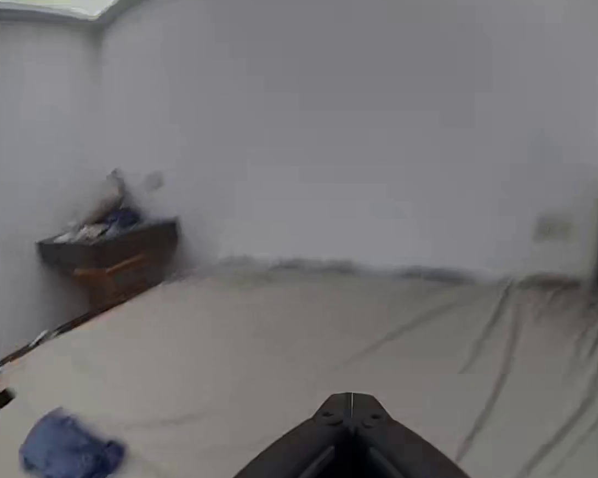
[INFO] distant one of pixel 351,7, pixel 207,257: Pixel 207,257.
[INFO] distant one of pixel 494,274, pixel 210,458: Pixel 494,274.
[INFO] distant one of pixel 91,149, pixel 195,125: Pixel 91,149.
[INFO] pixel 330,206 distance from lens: 1.5 m.
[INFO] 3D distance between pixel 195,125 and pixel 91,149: 1.2 m.
